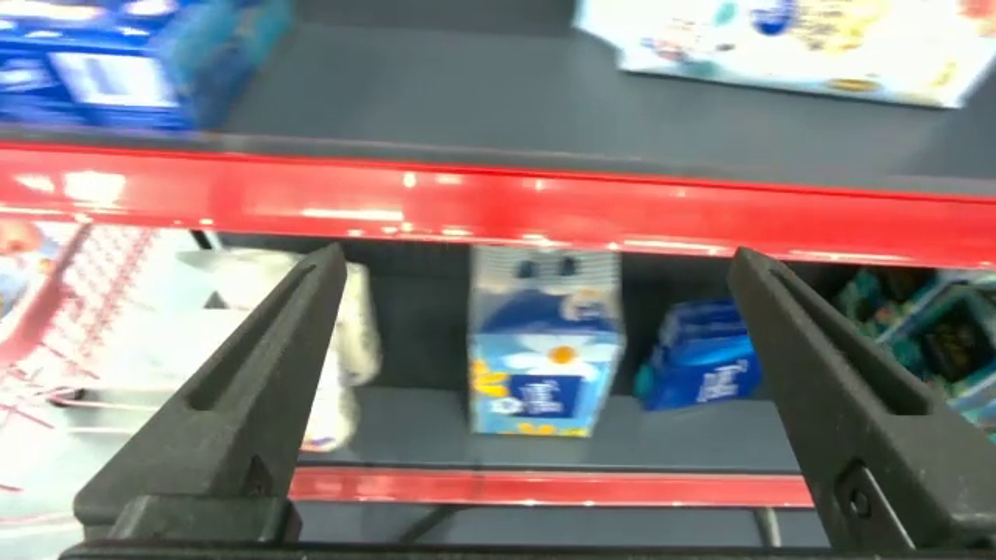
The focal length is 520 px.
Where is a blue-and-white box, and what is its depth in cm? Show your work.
Location: (543, 358)
Edge pixels: (469, 339), (623, 344)
Span in the image = sqrt((623 - 469)^2 + (344 - 339)^2) = 154 px
Physical span: about 14.1 cm
Depth = focal length * physical span / span in the image = 520 * 14.1 / 154 = 47.6 cm
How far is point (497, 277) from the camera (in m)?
0.470
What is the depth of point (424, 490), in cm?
58.1
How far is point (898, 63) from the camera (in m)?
0.302
